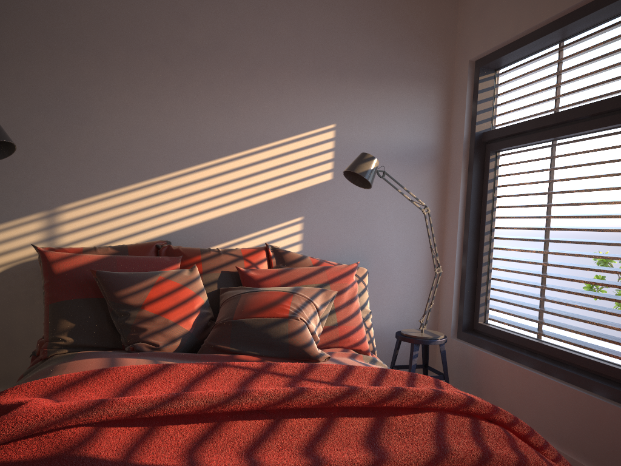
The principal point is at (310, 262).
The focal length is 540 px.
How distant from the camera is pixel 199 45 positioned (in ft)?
11.2

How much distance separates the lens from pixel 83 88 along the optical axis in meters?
3.25

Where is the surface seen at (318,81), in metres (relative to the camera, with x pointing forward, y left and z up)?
(3.62, -0.05, 1.22)

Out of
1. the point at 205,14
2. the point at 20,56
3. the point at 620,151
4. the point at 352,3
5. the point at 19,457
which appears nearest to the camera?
the point at 19,457

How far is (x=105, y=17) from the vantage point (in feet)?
10.7

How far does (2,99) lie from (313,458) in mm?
2860

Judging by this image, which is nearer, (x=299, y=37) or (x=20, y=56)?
(x=20, y=56)

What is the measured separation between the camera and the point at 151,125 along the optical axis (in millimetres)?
3365

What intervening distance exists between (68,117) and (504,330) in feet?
9.89

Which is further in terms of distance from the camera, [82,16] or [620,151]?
[82,16]

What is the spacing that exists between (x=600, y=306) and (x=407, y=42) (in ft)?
7.21

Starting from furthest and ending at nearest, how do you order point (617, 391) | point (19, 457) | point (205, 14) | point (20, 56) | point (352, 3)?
point (352, 3), point (205, 14), point (20, 56), point (617, 391), point (19, 457)

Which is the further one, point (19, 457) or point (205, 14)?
point (205, 14)

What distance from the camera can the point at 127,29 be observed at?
3288 millimetres

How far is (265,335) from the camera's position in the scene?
254cm

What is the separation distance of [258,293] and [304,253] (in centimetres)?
95

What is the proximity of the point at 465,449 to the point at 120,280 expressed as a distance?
1.82 meters

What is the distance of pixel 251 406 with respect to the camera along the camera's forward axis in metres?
1.61

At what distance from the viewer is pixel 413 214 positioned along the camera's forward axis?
3.88m

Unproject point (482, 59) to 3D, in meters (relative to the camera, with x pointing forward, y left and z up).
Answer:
(3.63, -1.16, 1.37)

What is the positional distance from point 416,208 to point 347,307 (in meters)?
1.21

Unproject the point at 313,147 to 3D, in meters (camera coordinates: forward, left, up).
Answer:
(3.65, -0.02, 0.78)

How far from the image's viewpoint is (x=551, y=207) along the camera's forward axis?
3.12m
